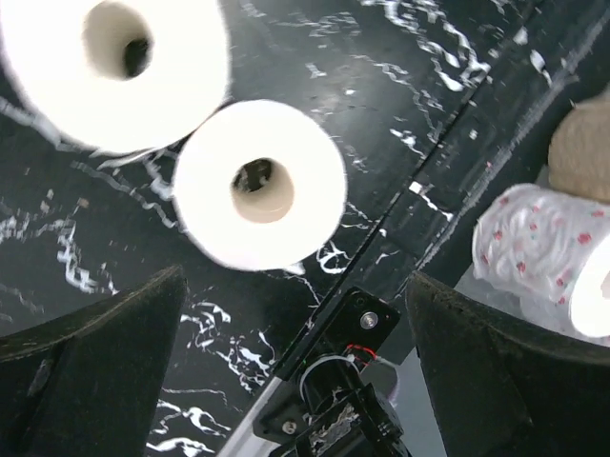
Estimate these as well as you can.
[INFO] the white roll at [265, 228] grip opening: 103 mm
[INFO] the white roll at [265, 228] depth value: 235 mm
